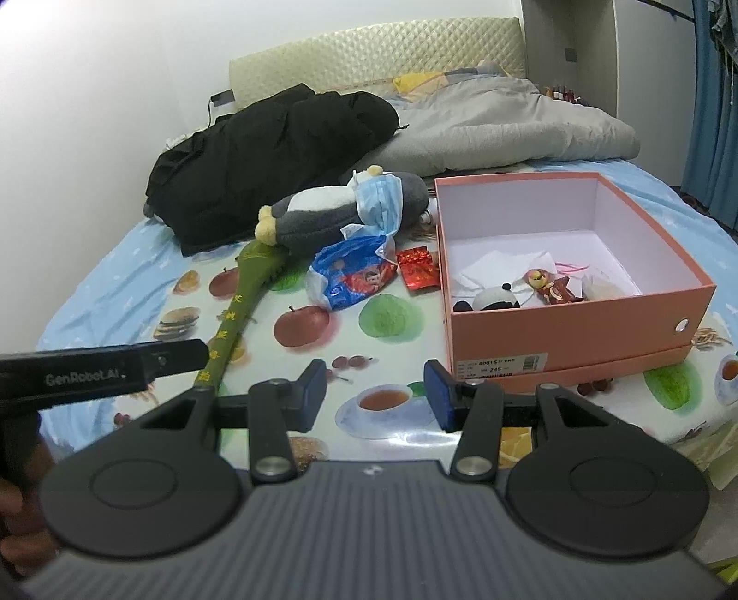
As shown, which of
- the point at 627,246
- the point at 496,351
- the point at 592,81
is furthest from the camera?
the point at 592,81

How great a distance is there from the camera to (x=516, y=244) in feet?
1.832

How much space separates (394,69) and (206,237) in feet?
5.229

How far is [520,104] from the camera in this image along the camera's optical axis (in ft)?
3.683

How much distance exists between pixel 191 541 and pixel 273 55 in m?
2.252

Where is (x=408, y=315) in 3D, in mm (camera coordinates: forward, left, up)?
(468, -47, -41)

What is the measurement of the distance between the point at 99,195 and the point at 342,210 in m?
1.443

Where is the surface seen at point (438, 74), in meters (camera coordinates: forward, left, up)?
(1.383, -0.301, 0.997)

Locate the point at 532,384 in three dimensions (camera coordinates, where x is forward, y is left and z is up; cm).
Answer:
(31.9, -16.3, -10.3)

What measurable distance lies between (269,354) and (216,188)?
0.461m

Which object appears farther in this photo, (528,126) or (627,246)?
(528,126)

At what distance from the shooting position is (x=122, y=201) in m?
1.384

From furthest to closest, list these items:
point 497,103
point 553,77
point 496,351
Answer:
point 553,77, point 497,103, point 496,351

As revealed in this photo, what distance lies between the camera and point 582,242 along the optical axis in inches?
20.68

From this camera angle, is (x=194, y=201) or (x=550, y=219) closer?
(x=550, y=219)

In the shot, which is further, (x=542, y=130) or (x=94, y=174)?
(x=94, y=174)

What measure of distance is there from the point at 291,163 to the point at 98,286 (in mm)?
633

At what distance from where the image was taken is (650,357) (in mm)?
283

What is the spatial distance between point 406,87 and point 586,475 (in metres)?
1.810

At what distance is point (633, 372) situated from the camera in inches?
11.92

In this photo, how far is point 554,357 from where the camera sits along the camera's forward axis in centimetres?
29.6

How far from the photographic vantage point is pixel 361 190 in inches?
23.01

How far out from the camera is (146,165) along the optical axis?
156.1 cm
